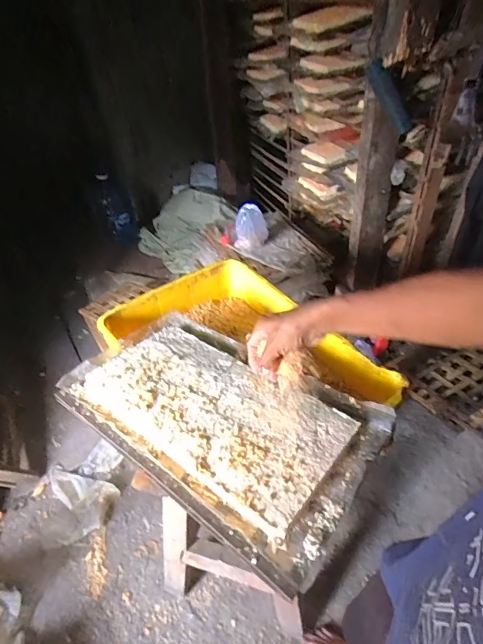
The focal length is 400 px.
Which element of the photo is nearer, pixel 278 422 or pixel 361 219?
pixel 278 422

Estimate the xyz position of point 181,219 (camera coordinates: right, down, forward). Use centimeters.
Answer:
(-35.3, -60.8, 236.3)

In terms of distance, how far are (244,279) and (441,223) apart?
41.27 inches

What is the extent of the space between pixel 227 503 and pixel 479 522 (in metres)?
0.382

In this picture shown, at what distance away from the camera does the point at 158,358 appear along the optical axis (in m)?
0.782

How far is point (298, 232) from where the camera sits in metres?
1.642

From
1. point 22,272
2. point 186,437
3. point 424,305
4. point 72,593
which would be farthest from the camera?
point 22,272

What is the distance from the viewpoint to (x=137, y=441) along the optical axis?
664 millimetres

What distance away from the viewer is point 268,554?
1.748ft

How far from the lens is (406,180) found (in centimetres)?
143.4

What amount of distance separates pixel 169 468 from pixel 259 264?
97.7 centimetres

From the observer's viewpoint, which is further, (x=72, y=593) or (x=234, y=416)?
(x=72, y=593)

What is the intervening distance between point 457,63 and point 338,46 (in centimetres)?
50.8

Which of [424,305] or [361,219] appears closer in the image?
[424,305]

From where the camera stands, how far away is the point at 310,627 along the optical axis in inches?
44.91

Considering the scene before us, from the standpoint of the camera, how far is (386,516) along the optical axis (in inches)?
52.90

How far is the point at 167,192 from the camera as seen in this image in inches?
103.58

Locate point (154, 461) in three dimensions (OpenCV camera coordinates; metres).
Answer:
(-0.138, 0.222, 0.638)

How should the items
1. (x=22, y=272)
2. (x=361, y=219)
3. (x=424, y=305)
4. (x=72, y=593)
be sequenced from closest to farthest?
(x=424, y=305) → (x=72, y=593) → (x=361, y=219) → (x=22, y=272)

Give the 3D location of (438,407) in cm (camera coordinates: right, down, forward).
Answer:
(77.4, 33.6, 157.4)

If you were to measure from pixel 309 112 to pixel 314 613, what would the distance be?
1.839 m

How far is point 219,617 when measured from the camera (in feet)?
3.813
